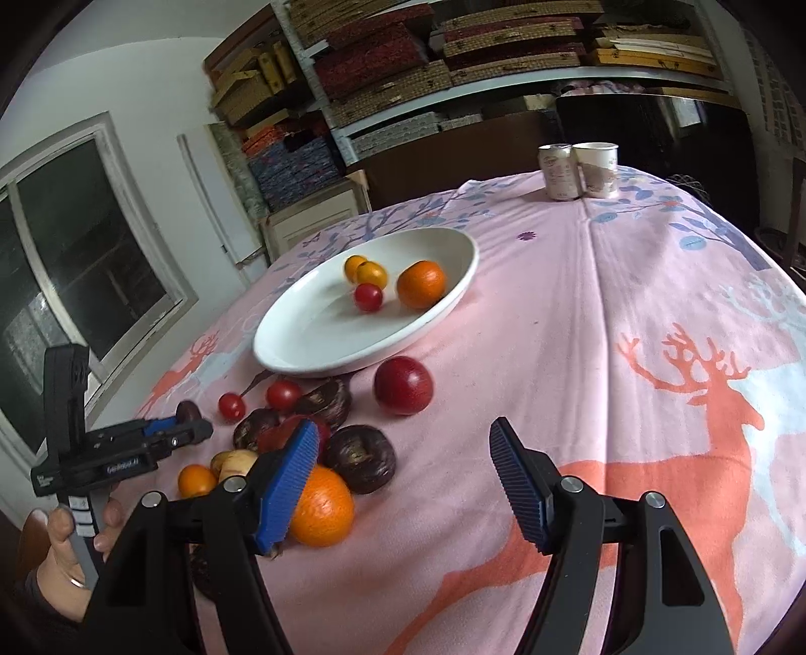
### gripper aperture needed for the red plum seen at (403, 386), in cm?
3.9 centimeters.

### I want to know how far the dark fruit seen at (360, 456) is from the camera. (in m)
0.164 meters.

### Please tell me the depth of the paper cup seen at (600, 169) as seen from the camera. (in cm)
34.2 centimeters.

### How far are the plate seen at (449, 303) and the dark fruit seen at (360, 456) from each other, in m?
0.127 meters.

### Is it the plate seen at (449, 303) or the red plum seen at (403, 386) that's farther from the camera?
The plate.

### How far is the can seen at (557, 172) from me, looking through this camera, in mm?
386 millimeters.

